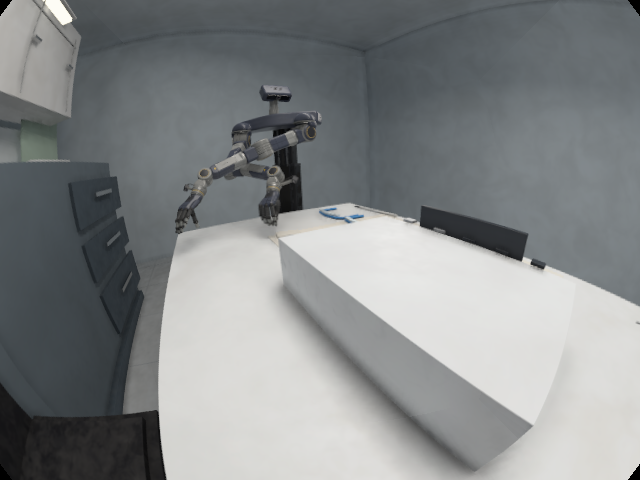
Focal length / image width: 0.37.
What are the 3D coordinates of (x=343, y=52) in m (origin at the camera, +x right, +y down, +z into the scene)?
(0.394, -3.144, 3.060)

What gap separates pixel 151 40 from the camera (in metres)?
1.705

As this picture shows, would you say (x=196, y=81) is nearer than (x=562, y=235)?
No

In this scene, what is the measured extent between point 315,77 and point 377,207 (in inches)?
95.46

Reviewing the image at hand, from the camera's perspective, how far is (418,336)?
0.760 ft

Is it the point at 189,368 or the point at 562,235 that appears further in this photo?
the point at 562,235

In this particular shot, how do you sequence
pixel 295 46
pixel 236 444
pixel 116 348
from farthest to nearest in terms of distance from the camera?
pixel 295 46, pixel 116 348, pixel 236 444

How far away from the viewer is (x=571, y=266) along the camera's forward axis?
139.1cm

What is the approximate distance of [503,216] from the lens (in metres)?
2.090

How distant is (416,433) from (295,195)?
1431 mm

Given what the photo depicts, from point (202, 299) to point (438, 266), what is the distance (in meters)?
0.548

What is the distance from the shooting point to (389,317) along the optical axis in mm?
269

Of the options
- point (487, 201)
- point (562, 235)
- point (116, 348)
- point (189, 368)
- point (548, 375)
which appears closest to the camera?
point (548, 375)

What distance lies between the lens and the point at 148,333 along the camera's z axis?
134.5 centimetres

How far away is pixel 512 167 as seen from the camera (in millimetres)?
1857

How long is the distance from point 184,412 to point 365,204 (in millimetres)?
4134

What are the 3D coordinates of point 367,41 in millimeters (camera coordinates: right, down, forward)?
(767, -3205, 2797)

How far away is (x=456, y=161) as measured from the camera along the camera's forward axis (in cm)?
249.1

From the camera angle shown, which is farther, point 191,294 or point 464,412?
point 191,294

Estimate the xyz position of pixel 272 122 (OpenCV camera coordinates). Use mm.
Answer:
(-274, -677, 1222)

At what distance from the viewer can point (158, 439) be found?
0.310m

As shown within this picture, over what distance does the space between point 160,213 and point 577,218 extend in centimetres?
474.0

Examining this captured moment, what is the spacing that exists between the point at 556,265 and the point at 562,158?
1093 mm
